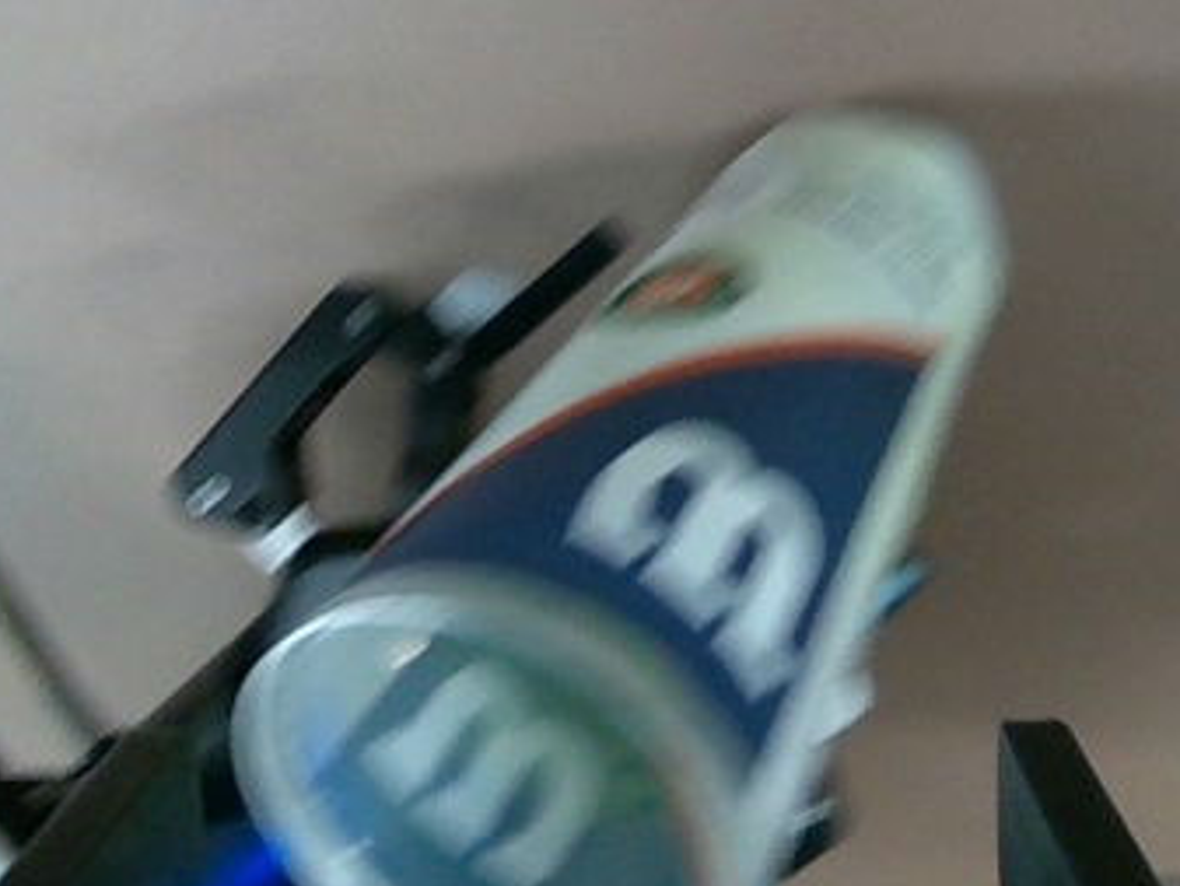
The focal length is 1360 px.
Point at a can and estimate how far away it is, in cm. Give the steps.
Position in the image: (530, 754)
Opposite edges: (512, 403), (844, 720)
Size in pixels = √((844 - 512)² + (720 - 403)²) = 459 px
Actual size ≈ 6.8 cm
Depth = focal length × actual size / size in pixels = 1360 × 6.8 / 459 = 20.1 cm
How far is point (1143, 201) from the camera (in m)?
0.325
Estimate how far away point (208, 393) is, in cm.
47.0
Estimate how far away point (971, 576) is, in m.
0.389
